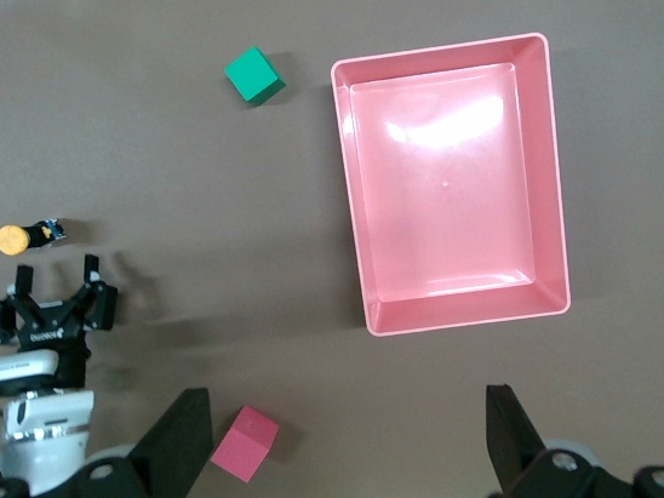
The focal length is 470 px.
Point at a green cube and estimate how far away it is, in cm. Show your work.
Pixel: (251, 72)
Edges: (239, 57), (269, 97)
Apparent size = sqrt((269 - 239)^2 + (97 - 57)^2) = 50 px
Physical size ≈ 6.0 cm
Distance = focal length * physical size / apparent size = 470 * 6.0 / 50 = 56.4 cm
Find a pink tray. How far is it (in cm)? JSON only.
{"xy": [447, 126], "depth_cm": 61.6}
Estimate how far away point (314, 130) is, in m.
0.624
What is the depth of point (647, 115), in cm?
60.8
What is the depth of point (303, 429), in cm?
68.5
